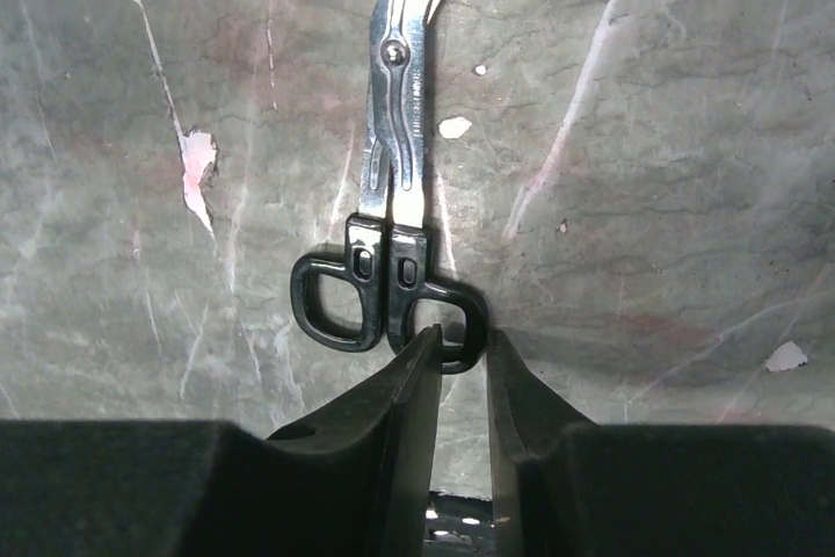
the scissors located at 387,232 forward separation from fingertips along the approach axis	20 mm
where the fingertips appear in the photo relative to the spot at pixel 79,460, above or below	above
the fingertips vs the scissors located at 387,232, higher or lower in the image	lower
